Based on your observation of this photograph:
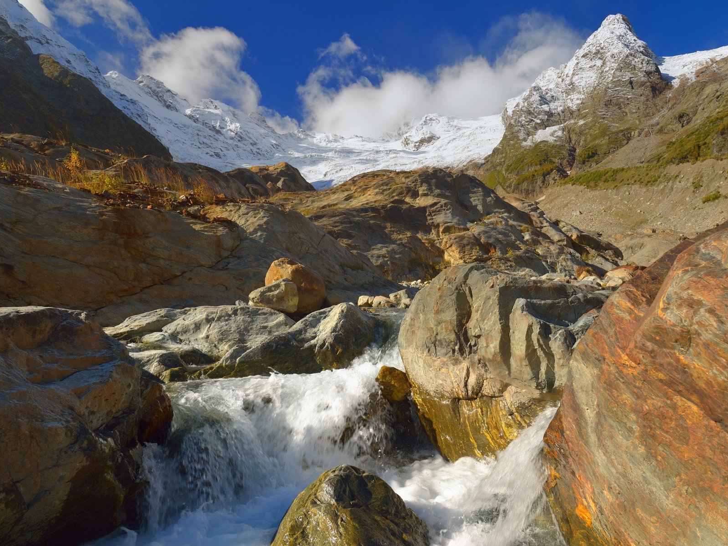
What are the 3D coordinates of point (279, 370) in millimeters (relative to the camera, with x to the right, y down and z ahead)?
(-1570, 1817, 7482)

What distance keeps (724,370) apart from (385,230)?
19360mm

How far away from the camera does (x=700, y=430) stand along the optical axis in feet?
8.27

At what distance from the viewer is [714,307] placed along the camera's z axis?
7.67 ft

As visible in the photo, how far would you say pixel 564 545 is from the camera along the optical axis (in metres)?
3.48

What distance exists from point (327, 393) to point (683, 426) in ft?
16.0

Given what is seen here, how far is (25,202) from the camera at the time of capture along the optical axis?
9838 mm

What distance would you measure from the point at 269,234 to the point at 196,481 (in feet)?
31.8

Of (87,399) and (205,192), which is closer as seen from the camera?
(87,399)

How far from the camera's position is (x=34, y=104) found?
3773 centimetres

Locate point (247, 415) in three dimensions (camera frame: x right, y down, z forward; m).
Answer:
(-1.79, 2.18, 6.14)

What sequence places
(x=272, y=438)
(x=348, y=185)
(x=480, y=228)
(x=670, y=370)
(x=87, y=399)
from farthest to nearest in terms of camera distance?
(x=348, y=185) > (x=480, y=228) > (x=272, y=438) > (x=87, y=399) > (x=670, y=370)

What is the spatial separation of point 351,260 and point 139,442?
11.6 meters

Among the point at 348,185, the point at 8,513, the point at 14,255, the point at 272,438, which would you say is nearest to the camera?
the point at 8,513

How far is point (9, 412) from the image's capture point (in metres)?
3.25

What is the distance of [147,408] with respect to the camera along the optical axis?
4.97m

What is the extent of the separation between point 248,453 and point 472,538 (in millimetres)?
3144

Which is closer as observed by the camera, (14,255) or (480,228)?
(14,255)

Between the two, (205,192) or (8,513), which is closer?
(8,513)

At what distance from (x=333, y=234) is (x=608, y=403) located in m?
16.8

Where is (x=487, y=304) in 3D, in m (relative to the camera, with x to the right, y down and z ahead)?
(1.64, 0.41, 5.36)

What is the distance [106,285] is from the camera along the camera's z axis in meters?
9.99

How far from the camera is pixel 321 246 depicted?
15157mm
